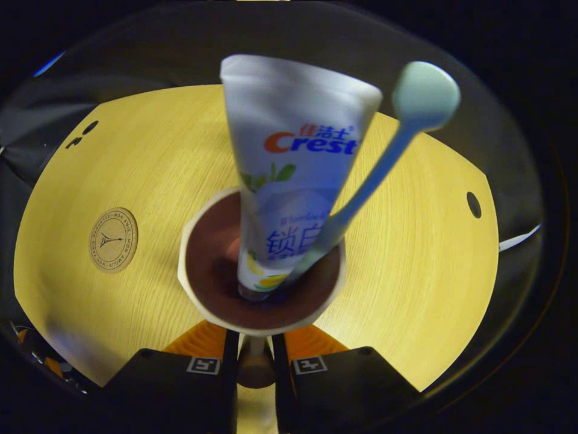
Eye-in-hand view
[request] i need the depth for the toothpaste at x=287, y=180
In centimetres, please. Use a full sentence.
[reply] The depth of the toothpaste at x=287, y=180 is 5 centimetres.
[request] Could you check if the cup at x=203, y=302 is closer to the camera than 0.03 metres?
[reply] No
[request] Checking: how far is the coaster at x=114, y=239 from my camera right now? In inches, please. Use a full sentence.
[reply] Relative to the camera, the coaster at x=114, y=239 sits at a depth of 6 inches.
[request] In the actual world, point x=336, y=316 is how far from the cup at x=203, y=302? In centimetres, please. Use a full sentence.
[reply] A string stretched from point x=336, y=316 to the cup at x=203, y=302 would measure 14 centimetres.
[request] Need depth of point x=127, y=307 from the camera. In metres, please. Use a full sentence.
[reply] Point x=127, y=307 sits 0.14 metres from the camera.
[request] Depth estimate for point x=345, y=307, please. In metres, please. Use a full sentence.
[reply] Looking through the camera, point x=345, y=307 is about 0.17 metres away.
